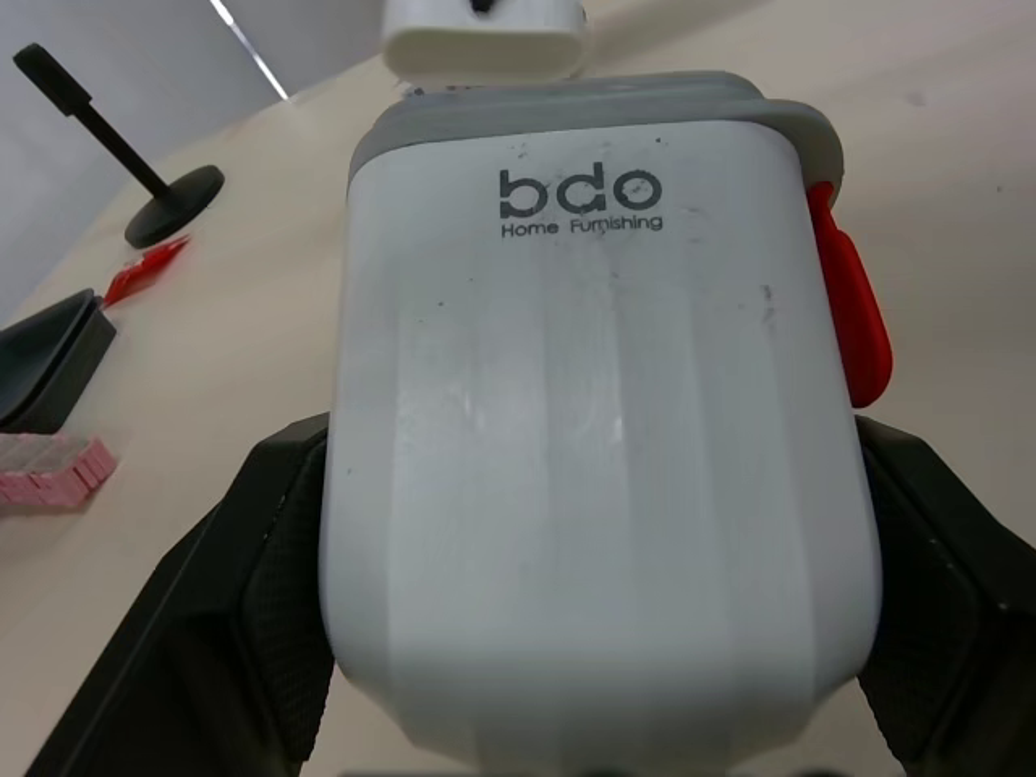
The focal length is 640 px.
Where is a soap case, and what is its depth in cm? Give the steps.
Pixel: (599, 439)
Endpoints: (329, 445), (852, 414)
Span in pixels = sqrt((852 - 329)^2 + (445 - 414)^2) = 524 px
Real span: about 5.8 cm
Distance = focal length * real span / span in pixels = 640 * 5.8 / 524 = 7.1 cm
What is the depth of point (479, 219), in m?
0.077
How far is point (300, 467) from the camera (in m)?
0.075
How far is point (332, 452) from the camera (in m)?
0.072
